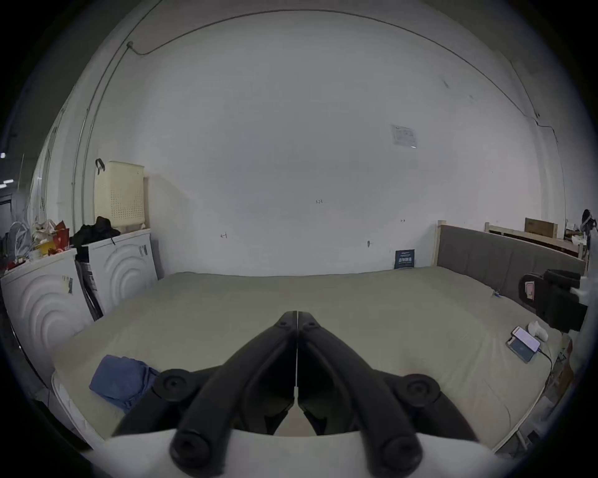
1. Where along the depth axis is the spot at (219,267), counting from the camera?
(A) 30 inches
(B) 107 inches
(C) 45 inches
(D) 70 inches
C
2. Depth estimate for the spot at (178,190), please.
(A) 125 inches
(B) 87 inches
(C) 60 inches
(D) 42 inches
D
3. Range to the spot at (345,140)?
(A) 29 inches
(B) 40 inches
B
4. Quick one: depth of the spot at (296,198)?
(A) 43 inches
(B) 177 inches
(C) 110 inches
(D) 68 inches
A
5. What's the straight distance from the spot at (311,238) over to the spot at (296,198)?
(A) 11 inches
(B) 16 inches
A
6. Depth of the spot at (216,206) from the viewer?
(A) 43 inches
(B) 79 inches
A
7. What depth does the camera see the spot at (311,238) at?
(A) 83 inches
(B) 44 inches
B
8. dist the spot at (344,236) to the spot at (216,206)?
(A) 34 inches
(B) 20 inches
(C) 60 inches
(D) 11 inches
A
